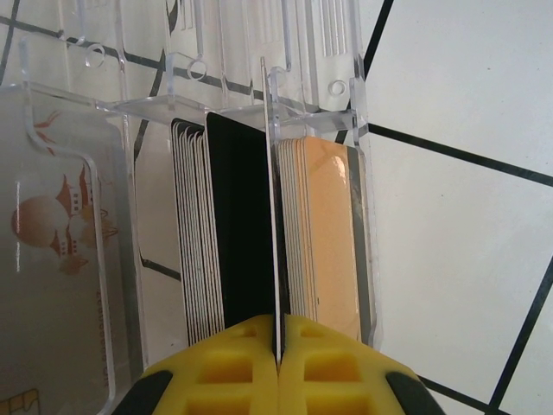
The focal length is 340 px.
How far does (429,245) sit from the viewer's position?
0.149m

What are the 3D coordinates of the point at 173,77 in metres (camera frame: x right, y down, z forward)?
(-0.052, -0.067, 0.174)

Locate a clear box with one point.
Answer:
[112, 111]

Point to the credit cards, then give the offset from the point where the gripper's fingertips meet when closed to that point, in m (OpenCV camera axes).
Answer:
(330, 233), offset (0.017, -0.026, 0.021)

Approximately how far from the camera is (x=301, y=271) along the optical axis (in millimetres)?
105

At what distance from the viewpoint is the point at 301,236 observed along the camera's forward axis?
105 millimetres

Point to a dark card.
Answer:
[240,226]

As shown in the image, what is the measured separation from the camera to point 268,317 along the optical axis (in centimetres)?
8.9

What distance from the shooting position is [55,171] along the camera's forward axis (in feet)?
0.293

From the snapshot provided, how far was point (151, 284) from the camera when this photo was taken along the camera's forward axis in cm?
18.0

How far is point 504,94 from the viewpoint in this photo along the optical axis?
141 millimetres

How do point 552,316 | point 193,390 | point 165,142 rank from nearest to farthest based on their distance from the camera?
1. point 193,390
2. point 552,316
3. point 165,142

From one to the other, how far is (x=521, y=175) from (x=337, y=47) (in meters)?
0.096

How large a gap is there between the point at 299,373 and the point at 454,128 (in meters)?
0.127

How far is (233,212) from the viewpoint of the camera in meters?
0.093

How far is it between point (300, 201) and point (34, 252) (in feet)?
0.235

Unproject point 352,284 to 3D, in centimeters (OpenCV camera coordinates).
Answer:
(2.9, 2.8, 12.7)

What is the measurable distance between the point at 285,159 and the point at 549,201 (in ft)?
0.376

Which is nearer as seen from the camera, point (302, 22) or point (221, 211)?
point (221, 211)

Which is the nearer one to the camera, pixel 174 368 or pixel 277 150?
pixel 174 368
